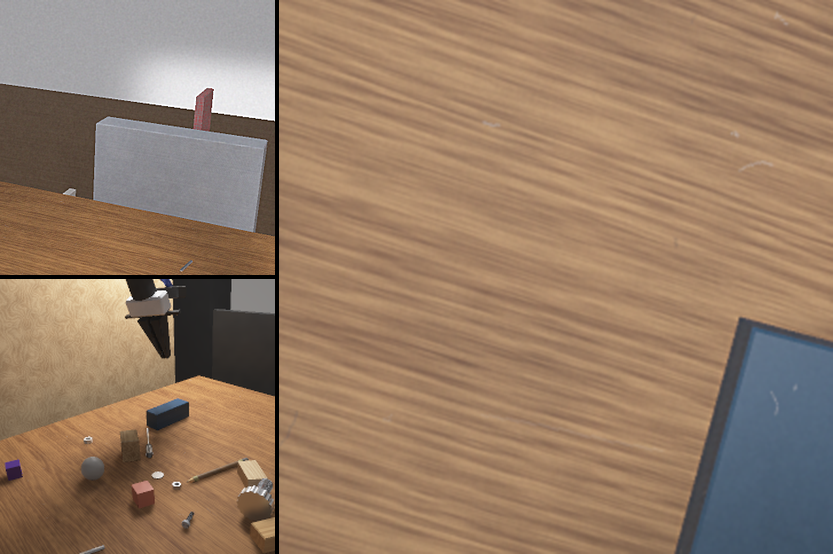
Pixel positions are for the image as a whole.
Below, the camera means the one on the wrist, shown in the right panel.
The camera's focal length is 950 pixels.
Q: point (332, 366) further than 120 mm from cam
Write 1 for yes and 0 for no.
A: 1
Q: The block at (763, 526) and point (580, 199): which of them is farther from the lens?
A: point (580, 199)
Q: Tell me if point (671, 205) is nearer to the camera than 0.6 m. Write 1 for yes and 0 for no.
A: 1
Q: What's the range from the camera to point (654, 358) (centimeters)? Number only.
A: 25.3
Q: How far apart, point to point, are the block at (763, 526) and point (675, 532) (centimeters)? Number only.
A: 4.4
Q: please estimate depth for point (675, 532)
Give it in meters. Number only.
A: 0.253
